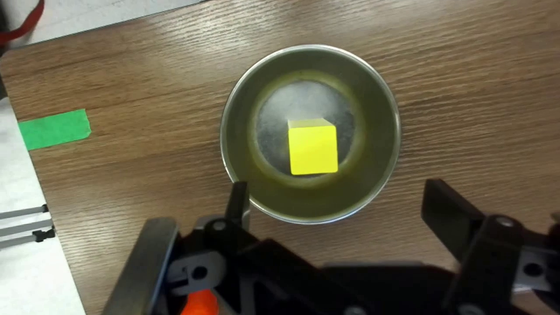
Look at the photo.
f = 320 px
Of the spot at pixel column 267, row 189 and the block at pixel column 313, row 151, the camera is farther from the spot at pixel column 267, row 189.
Comparing the spot at pixel column 185, row 118 with the spot at pixel column 148, row 251, the nearer to the camera is the spot at pixel column 148, row 251.
The spot at pixel column 497, row 129 lies at roughly 254 millimeters from the camera.
Between the spot at pixel column 432, row 43 and the spot at pixel column 73, row 274, the object deeper in the scene is the spot at pixel column 73, row 274.
Along the camera's viewing axis, the spot at pixel column 206, row 194 is 278 millimeters out.
